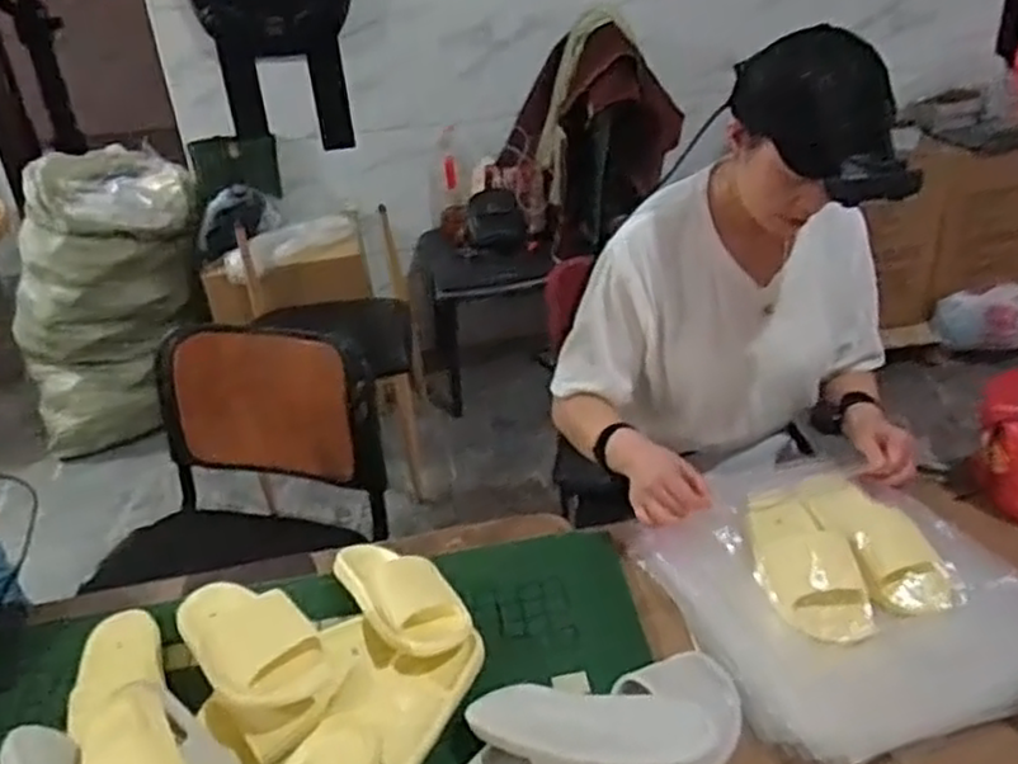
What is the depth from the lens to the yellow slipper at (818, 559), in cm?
104.8
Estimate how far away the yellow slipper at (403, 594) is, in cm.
100.1
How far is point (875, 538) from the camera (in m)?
1.03
